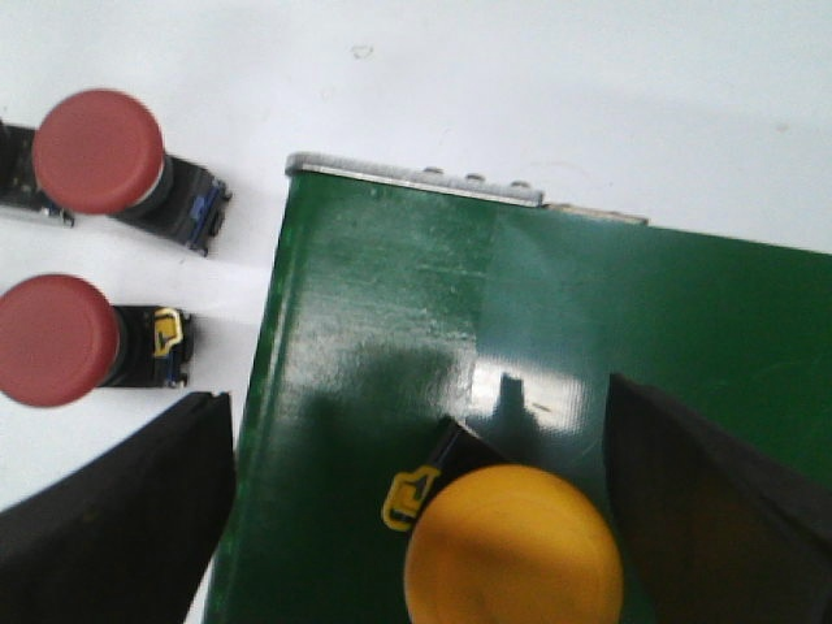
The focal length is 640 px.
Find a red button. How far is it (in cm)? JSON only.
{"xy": [59, 325], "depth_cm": 18.3}
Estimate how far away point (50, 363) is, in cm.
18.2
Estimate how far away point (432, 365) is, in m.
0.189
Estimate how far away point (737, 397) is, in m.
0.188
